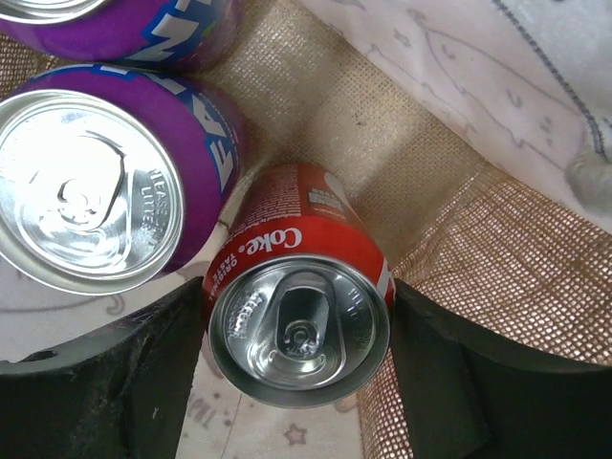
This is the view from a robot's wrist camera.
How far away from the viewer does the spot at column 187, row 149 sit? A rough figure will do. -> The spot at column 187, row 149 sits about 101 mm away.
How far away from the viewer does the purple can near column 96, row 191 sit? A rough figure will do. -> The purple can near column 96, row 191 sits about 94 mm away.
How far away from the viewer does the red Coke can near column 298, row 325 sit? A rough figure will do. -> The red Coke can near column 298, row 325 sits about 105 mm away.
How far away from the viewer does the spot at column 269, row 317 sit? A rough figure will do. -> The spot at column 269, row 317 sits about 106 mm away.
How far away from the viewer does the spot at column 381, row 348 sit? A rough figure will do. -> The spot at column 381, row 348 sits about 113 mm away.
